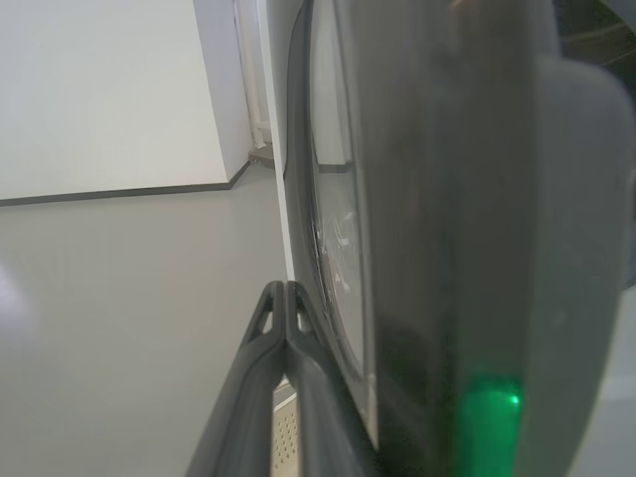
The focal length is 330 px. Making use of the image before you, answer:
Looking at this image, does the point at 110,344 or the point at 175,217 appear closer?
the point at 110,344

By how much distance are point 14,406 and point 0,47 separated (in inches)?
68.43

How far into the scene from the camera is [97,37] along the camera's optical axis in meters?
1.319

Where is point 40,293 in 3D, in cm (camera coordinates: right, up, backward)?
(-90.9, -18.2, -93.1)

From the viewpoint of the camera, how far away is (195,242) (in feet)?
3.811

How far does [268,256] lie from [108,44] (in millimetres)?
1291

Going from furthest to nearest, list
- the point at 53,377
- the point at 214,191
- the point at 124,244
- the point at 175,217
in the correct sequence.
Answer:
1. the point at 214,191
2. the point at 175,217
3. the point at 124,244
4. the point at 53,377

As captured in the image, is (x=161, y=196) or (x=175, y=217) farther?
(x=161, y=196)

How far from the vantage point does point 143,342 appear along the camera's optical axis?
2.405ft

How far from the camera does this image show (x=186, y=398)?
599 mm

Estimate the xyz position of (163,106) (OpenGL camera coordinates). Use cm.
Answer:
(-77.8, 66.6, -152.6)

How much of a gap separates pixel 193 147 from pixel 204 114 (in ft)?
0.610

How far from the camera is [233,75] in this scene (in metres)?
1.731

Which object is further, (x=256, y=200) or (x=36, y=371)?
(x=256, y=200)

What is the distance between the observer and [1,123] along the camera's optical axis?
4.853 feet

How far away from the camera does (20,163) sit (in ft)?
5.219

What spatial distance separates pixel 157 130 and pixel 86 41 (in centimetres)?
49.4

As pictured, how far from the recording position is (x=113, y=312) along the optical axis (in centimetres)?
83.8

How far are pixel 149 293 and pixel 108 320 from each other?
133 millimetres

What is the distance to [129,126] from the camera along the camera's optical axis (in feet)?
4.872

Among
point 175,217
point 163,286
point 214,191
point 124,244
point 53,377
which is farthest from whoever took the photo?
point 214,191

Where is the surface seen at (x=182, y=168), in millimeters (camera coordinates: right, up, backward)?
(-732, 379, -1660)

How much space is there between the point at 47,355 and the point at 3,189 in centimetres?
166.7
